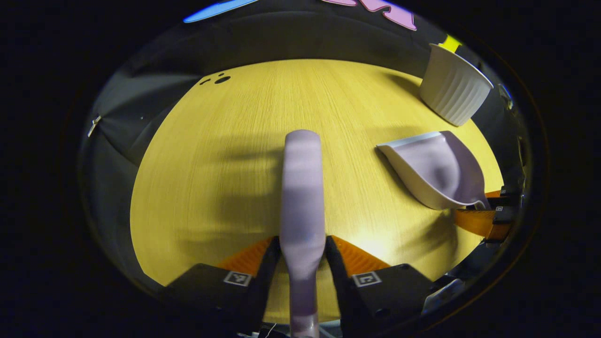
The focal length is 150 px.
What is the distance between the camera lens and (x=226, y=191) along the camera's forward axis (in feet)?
0.602

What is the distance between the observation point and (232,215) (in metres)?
0.168

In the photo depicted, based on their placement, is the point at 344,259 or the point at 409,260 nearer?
the point at 344,259

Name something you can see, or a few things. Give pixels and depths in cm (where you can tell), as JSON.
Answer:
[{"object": "white ribbed bin", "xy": [453, 87]}, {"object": "small broom", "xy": [303, 197], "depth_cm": 11.3}, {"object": "yellow wooden table", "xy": [211, 188], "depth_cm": 18.6}, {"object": "pale lilac dustpan", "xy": [434, 171]}]

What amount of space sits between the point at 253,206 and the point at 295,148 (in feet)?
0.324

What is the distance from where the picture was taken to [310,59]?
38.1 centimetres

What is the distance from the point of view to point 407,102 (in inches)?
10.67

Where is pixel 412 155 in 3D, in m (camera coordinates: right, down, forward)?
(0.179, -0.031, 0.189)

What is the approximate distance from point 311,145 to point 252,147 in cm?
11.4

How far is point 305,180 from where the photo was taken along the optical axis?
11.9 centimetres

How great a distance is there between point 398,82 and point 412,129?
10.10 inches

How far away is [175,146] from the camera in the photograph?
226mm

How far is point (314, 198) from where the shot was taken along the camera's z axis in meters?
0.113

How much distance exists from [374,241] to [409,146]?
0.173 meters

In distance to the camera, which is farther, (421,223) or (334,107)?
(334,107)

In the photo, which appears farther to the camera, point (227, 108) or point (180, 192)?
point (227, 108)

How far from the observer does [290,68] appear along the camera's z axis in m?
0.342

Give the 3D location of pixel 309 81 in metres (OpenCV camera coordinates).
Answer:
(0.022, -0.246, 0.297)
